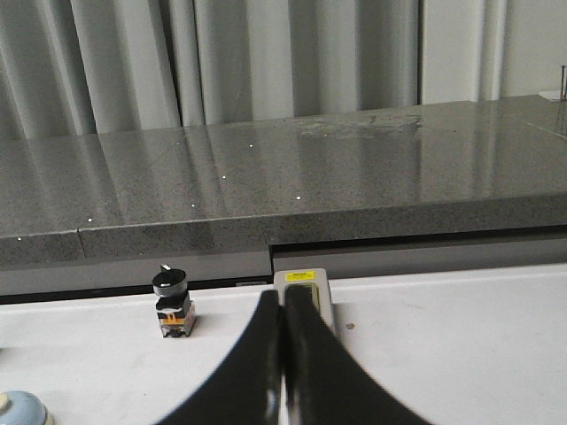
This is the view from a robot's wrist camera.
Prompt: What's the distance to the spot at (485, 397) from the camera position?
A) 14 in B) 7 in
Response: A)

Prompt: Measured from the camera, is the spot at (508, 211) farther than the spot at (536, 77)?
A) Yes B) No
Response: B)

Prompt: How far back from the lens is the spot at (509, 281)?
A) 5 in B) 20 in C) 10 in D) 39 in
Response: B)

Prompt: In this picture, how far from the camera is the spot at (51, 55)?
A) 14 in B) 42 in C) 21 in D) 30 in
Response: B)

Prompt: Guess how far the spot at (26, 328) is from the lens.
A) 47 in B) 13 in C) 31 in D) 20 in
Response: D)

